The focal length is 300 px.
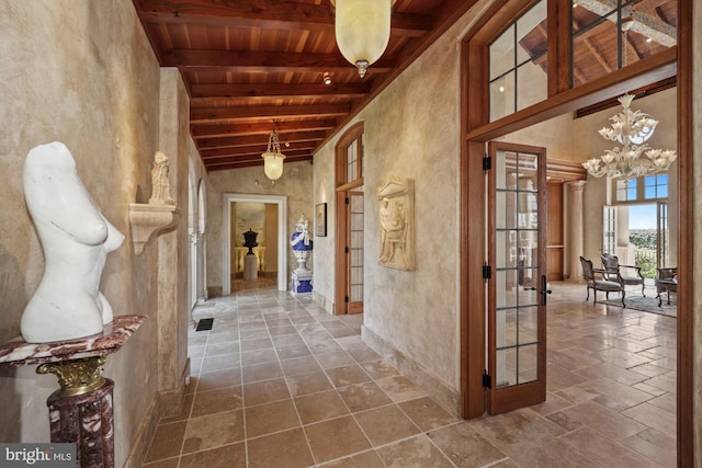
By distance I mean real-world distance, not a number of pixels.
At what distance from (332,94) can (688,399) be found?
3786 mm

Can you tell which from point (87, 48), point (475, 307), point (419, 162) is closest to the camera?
point (87, 48)

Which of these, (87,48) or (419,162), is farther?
(419,162)

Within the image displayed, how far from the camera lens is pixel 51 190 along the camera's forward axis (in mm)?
899

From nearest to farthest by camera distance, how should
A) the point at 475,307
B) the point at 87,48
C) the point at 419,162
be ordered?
the point at 87,48 → the point at 475,307 → the point at 419,162

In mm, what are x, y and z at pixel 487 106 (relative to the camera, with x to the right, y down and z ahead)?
(1084, -1010, 2408)

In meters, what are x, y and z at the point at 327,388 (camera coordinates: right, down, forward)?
(-0.22, 1.48, 2.89)

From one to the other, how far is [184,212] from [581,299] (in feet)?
25.6

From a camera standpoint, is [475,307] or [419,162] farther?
[419,162]

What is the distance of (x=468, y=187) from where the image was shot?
238 centimetres

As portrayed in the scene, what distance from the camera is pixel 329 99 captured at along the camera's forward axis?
4.40 metres

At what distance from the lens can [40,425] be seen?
105 centimetres

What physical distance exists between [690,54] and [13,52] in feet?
7.88

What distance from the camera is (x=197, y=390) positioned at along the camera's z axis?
285 centimetres

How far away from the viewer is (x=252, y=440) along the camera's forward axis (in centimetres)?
217

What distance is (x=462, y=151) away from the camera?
2.41 m

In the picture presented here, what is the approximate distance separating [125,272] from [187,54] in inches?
79.4

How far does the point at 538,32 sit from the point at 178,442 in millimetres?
3792

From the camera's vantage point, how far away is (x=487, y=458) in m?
1.97

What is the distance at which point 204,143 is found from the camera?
5.32 m

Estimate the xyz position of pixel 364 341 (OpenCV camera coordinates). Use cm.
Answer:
(18, 145, 408)

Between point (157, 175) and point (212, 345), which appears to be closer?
point (157, 175)

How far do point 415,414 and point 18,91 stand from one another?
2.90 metres
